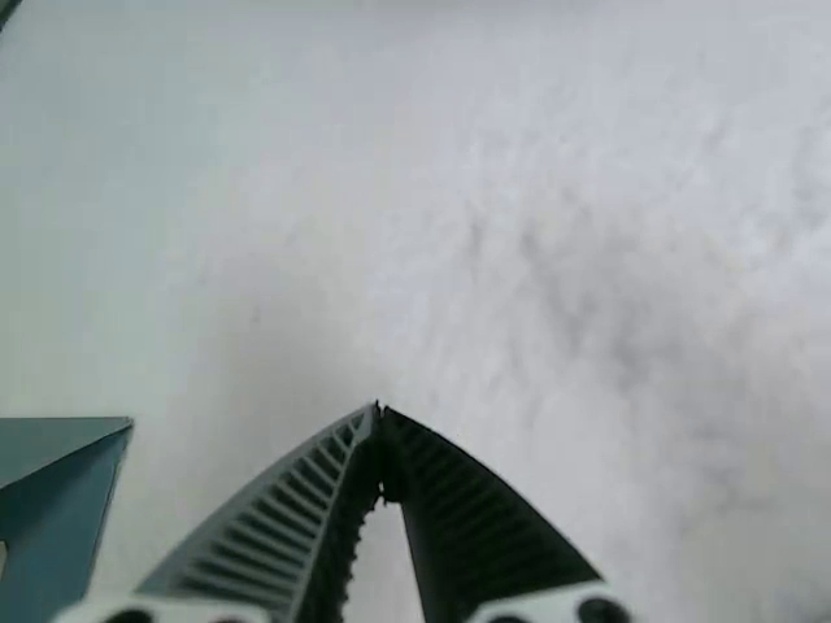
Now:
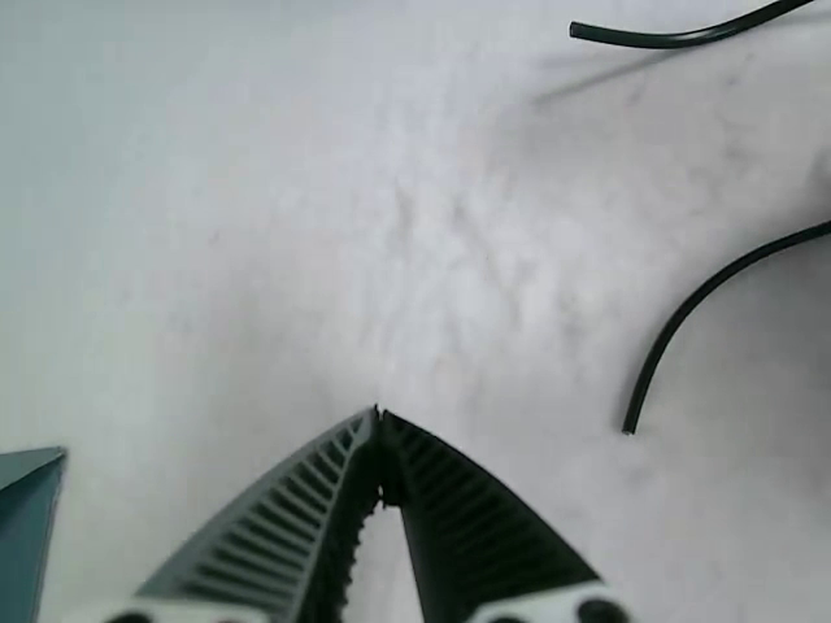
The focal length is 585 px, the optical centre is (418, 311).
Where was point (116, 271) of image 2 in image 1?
[192, 261]
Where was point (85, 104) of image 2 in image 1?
[175, 102]
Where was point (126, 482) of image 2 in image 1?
[186, 458]
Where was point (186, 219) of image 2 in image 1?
[262, 219]
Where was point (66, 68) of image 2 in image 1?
[160, 66]
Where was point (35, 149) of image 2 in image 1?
[125, 140]
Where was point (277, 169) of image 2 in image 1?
[352, 180]
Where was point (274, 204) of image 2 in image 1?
[347, 213]
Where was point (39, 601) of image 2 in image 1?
[93, 562]
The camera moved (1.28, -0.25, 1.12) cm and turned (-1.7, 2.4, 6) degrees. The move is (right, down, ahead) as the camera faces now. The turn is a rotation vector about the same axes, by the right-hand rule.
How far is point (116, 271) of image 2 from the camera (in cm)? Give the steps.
Match in image 1: (192, 261)
Lens distortion: small
Without the rotation = (192, 261) rotated by (1.7, -2.4, -6) degrees = (158, 268)
Disparity in x = 158 - 116 = 42 px
Pixels from centre = 158 - 418 = -260 px
Depth = (focal length * move right - pixels from centre * move ahead) / disparity = (585 * 1.28 - (-260) * 1.12) / 42 = (748.8 - (-291.2)) / 42 = 1040 / 42 = 24.8 cm
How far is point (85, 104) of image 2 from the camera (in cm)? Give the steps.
Match in image 1: (175, 102)
Lens distortion: small
Without the rotation = (175, 102) rotated by (1.7, -2.4, -6) degrees = (121, 107)
Disparity in x = 121 - 85 = 36 px
Pixels from centre = 121 - 418 = -297 px
Depth = (focal length * move right - pixels from centre * move ahead) / disparity = (585 * 1.28 - (-297) * 1.12) / 36 = (748.8 - (-332.64)) / 36 = 1081.44 / 36 = 30.0 cm
